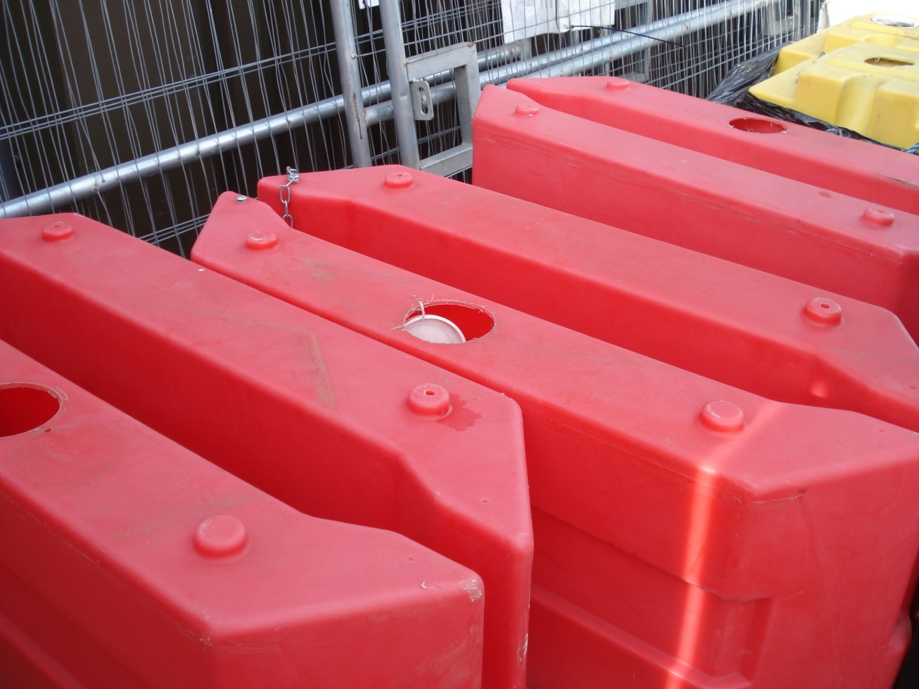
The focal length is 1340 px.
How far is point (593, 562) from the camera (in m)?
2.103
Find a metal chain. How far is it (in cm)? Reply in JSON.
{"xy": [287, 194], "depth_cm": 260.7}
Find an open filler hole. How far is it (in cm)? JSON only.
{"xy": [448, 321], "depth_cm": 224.9}
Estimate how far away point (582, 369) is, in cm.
211.1
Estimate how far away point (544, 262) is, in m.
2.353
